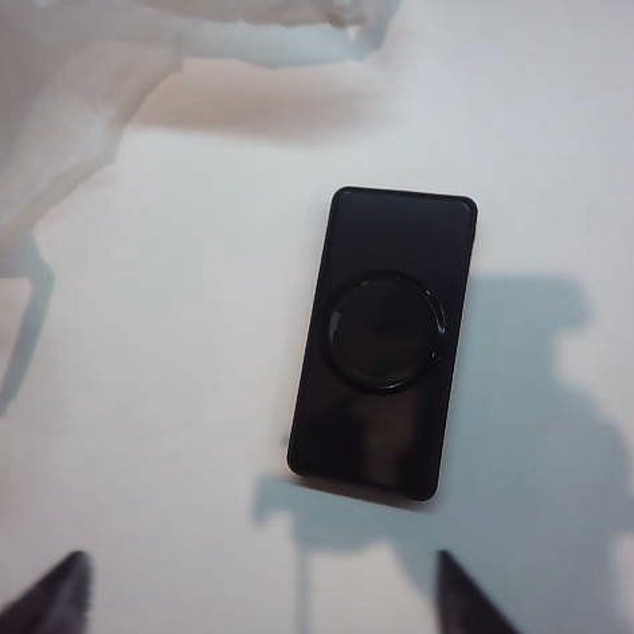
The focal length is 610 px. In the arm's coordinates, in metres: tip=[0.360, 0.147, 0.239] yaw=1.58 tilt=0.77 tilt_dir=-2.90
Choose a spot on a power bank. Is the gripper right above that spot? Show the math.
Power bank: at (384, 343)
Going straight down, the gripper lands at: (389, 483)
Gap right in the image ≈ -0.001 m
Gap up in the image ≈ 0.062 m
Image right, in the arm's axes = (cos(yaw), sin(yaw)) = (cos(1.58), sin(1.58)) = (-0.009, 1.000)
Image up, in the arm's axes = (-sin(yaw), cos(yaw)) = (-1.000, -0.009)
Move = gap right * image right + gap up * image up = -0.001 * (-0.009, 1.000) + 0.062 * (-1.000, -0.009) = (-0.062, -0.002) m
Goal = tip + move = (0.360, 0.147) + (-0.062, -0.002) = (0.298, 0.145) m
Length of the move = sqrt((-0.062)^2 + (-0.002)^2) = 0.062 m
Lined up (within 0.02 m)? 0.062 >= 0.02, so no
